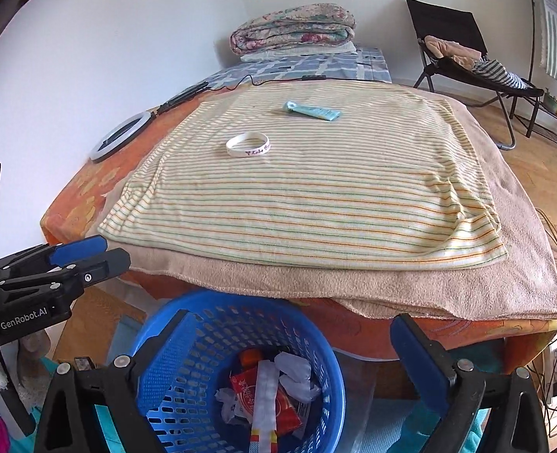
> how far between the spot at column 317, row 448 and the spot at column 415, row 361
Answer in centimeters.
approx. 17.8 centimeters
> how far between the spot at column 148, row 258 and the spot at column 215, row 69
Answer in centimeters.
approx. 146.5 centimeters
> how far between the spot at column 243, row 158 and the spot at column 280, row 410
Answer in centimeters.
approx. 39.0 centimeters
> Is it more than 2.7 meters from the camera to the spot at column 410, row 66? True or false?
false
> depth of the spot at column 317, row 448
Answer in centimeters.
approx. 15.2 centimeters
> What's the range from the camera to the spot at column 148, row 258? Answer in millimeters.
approx. 244 millimeters
